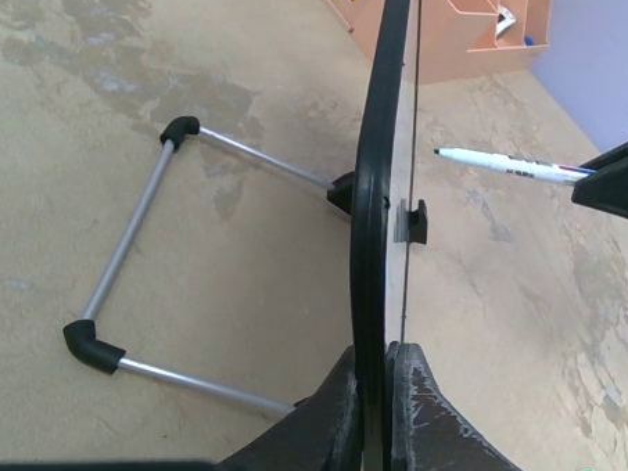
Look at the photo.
I'm wondering how far the surface at (287, 370) is from the surface at (2, 335). (Unit: inches) Answer: 5 in
As seen in the photo, which lies farther from the camera: the surface at (2, 335) or the surface at (169, 322)? Answer: The surface at (169, 322)
Work out which of the surface at (566, 310) and the surface at (103, 295) is closer to the camera. Answer: The surface at (103, 295)
The surface at (169, 322) is how far from the surface at (273, 216)? (Unit: inches) Answer: 4 in
Can you tell if the surface at (273, 216) is more than 30 in away from the camera? Answer: No
Calculate the distance from the surface at (566, 310) to the surface at (128, 316). (Unit: inches) Answer: 14 in
The surface at (128, 316) is how far from the camera? (Unit: inches) Answer: 11 in
What's the depth to the surface at (287, 370)? (Unit: inches) Answer: 12 in
